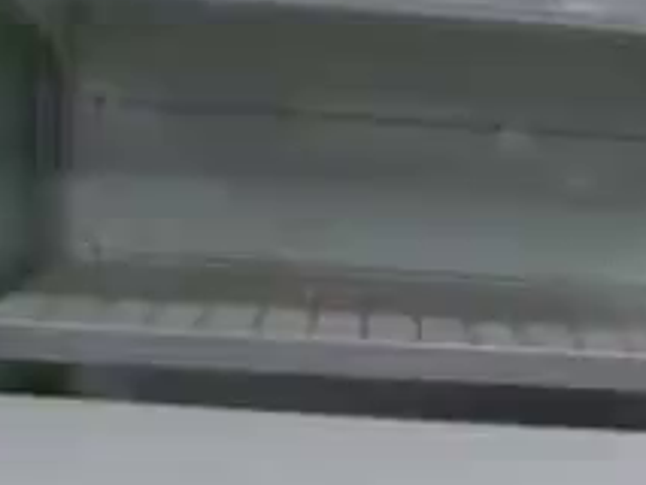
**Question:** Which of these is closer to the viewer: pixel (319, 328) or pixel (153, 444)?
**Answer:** pixel (153, 444)

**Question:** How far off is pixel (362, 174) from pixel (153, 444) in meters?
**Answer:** 0.87 m

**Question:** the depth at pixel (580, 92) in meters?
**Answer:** 1.33 m

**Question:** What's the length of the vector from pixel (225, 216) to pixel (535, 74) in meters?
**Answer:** 0.45 m

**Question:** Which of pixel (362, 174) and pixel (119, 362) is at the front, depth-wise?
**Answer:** pixel (119, 362)

